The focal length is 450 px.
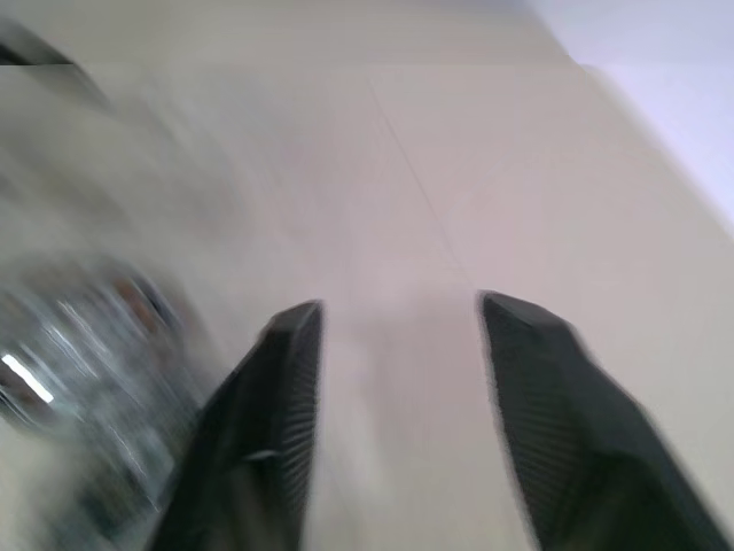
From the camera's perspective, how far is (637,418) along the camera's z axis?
67 mm

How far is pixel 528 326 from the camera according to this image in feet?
0.26

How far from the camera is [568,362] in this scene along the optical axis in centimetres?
7.0

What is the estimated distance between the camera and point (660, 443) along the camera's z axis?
0.07m

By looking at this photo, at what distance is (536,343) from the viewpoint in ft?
0.25
